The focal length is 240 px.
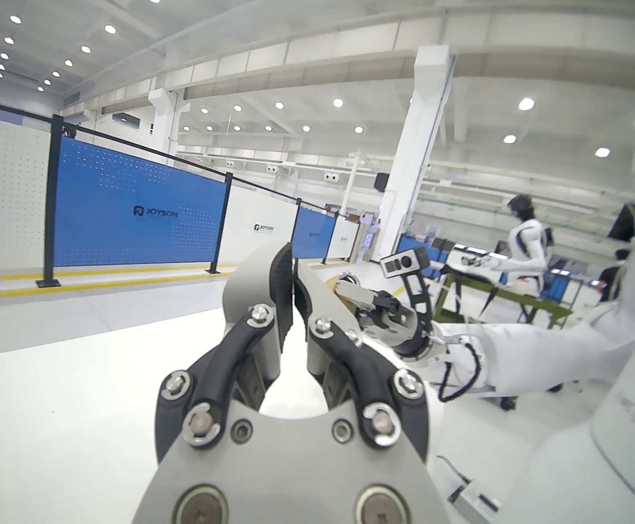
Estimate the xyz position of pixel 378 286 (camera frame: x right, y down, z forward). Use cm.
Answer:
(131.7, 36.7, 396.8)

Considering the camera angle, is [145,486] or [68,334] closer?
[145,486]

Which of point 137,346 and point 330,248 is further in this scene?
point 330,248

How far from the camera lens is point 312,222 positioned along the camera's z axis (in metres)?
4.163

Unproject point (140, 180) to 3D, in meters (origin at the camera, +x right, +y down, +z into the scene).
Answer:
(-1.293, -0.679, 1.872)

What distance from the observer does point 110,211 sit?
1767 mm

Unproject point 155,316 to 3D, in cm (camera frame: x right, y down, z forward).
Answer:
(-98.1, 35.4, 158.2)

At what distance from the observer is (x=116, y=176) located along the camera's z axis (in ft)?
5.678

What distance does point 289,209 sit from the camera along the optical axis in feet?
11.702

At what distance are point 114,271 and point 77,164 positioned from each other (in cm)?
84.5

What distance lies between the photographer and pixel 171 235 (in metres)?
2.236

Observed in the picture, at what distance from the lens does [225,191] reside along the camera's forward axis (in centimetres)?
257.6

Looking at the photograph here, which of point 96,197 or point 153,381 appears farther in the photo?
point 96,197

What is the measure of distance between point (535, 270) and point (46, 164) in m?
3.720

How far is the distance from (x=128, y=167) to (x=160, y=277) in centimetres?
95.7

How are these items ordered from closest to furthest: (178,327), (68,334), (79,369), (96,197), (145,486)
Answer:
(145,486), (79,369), (178,327), (68,334), (96,197)

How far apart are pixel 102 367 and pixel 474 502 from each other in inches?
51.75

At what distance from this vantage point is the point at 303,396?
0.436 m

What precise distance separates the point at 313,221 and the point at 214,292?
2418mm

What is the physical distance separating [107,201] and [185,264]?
948 mm

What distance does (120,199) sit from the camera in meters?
1.799

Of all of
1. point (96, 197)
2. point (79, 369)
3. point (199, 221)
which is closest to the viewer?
point (79, 369)

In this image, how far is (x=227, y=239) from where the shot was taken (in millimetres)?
2817
